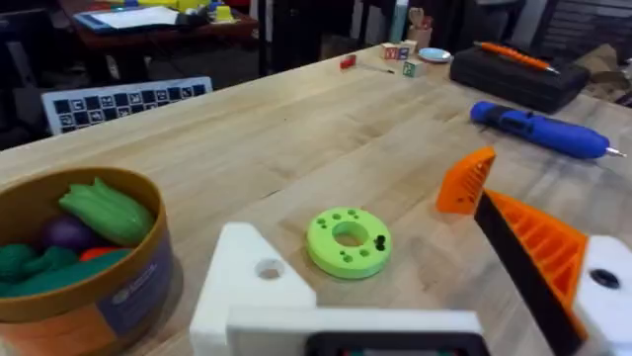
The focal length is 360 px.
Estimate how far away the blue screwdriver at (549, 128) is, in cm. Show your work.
Real size ≈ 4.5 cm
Edge pixels: (544, 146), (553, 118)
Size in pixels = √((553 − 544)² + (146 − 118)²) = 29 px
Distance = focal length × real size ÷ size in pixels = 360 × 4.5 ÷ 29 = 55.9 cm
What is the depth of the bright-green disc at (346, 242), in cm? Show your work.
Real size ≈ 8.6 cm
Edge pixels: (307, 242), (390, 242)
Size in pixels = 390 − 307 = 83 px
Distance = focal length × real size ÷ size in pixels = 360 × 8.6 ÷ 83 = 37.3 cm
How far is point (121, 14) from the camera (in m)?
1.392
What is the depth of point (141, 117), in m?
0.601
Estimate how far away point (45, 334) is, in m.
0.237
